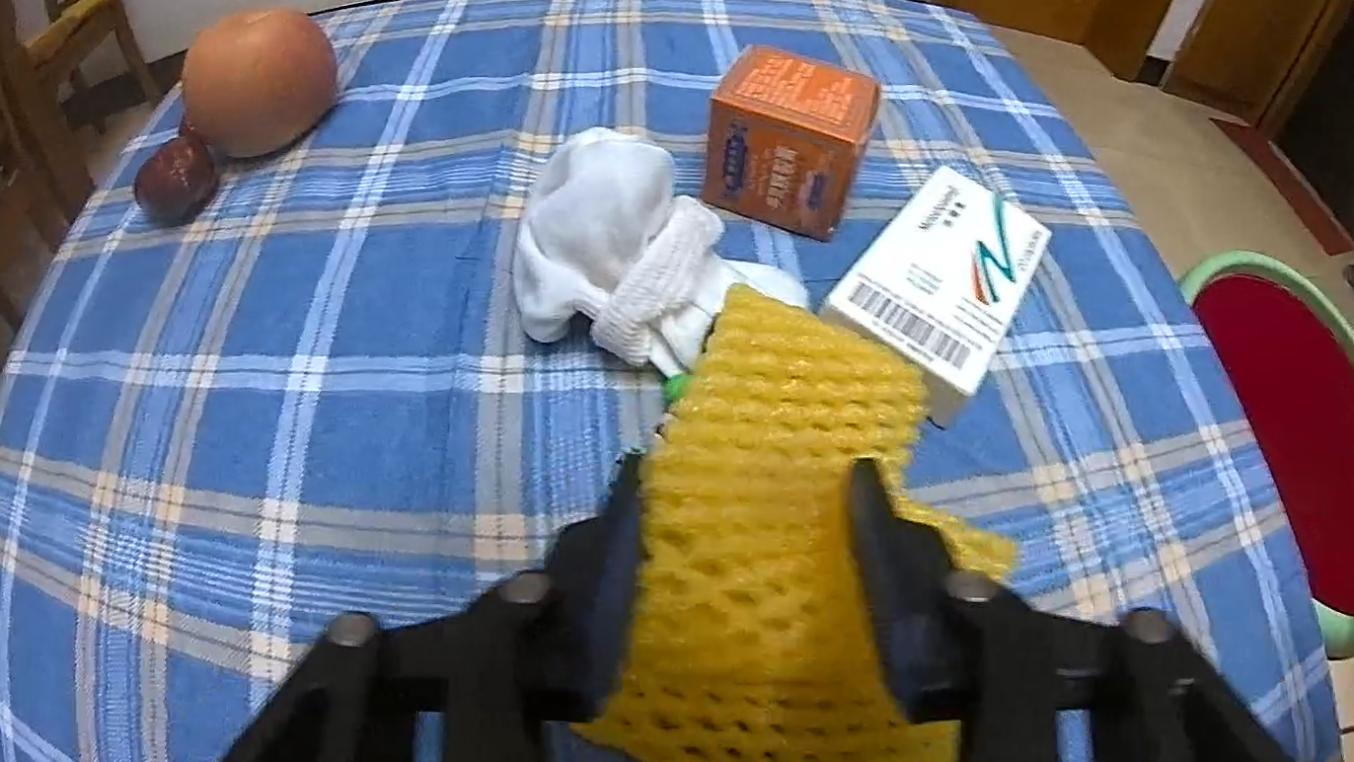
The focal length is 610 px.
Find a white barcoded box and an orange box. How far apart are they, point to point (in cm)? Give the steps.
White barcoded box: at (939, 277), depth: about 17.7 cm
Orange box: at (790, 139), depth: about 17.9 cm
Difference across the image: about 6.1 cm
Depth difference = 17.9 - 17.7 = 0.2 cm
Total distance = sqrt(difference across the image^2 + depth difference^2) = sqrt(6.1^2 + 0.2^2) = 6.1 cm
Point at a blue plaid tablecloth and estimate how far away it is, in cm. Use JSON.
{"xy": [272, 406], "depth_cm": 13.6}
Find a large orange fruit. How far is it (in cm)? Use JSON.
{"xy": [260, 82], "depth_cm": 16.8}
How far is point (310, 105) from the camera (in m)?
0.196
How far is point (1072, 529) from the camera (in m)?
0.152
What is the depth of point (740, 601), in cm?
10.7
